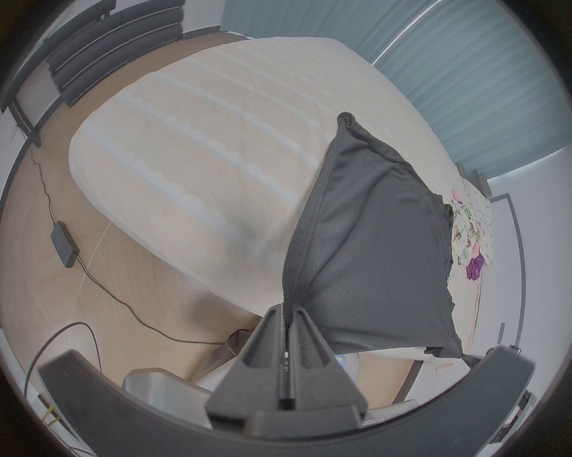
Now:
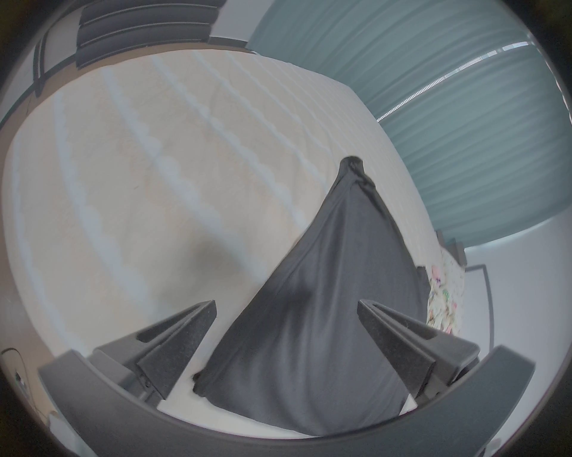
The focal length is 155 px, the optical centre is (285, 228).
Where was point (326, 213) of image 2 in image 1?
[344, 133]
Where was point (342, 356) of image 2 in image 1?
[380, 221]
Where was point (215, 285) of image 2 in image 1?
[296, 168]
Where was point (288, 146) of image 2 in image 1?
[307, 98]
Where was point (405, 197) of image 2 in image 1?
[412, 127]
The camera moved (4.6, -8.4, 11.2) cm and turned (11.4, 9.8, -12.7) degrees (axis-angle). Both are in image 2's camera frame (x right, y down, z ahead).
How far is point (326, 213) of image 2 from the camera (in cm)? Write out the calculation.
Match in image 1: (344, 133)
Lens distortion: too large to triangulate
Depth by eye ≈ 19.5 cm
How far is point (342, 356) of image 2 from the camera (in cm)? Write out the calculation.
Match in image 1: (380, 221)
Lens distortion: too large to triangulate
Depth by eye ≈ 14.5 cm
